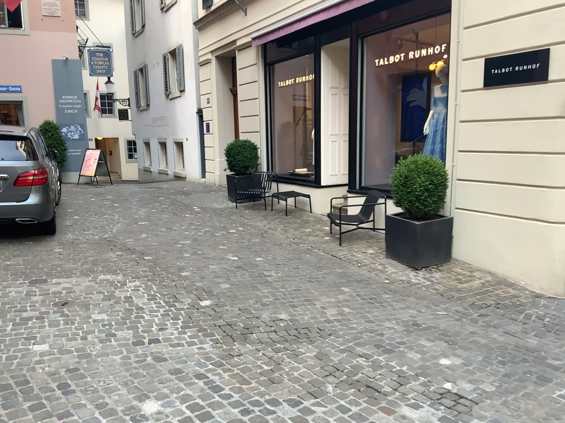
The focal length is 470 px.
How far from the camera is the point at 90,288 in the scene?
462 cm

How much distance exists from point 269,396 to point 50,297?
254cm

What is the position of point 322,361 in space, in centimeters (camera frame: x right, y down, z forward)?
(32, 107, 335)

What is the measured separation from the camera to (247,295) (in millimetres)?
4727

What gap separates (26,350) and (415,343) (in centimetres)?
288

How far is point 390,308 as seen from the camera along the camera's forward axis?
466 cm

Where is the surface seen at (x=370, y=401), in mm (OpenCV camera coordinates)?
(563, 1148, 2854)

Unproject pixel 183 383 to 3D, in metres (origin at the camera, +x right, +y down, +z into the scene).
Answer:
(-0.58, 1.06, 2.89)

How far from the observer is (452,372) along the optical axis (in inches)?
131

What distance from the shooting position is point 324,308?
451 cm

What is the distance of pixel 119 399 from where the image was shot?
2678mm

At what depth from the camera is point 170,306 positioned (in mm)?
4266

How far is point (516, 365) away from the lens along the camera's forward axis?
11.6 ft

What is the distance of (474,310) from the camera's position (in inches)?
190
